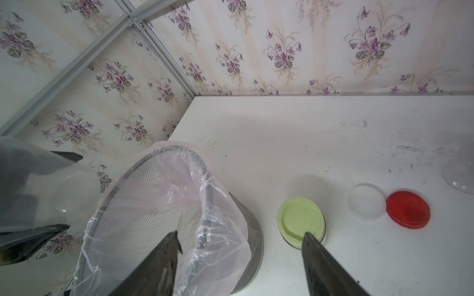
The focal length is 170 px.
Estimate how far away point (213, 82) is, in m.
0.790
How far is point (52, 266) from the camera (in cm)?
56.8
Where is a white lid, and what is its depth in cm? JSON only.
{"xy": [366, 200], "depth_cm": 35.1}
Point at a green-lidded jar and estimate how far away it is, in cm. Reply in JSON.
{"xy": [300, 221], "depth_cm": 30.0}
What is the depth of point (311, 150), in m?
0.469
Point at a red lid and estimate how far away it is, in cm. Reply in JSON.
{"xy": [407, 209], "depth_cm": 31.7}
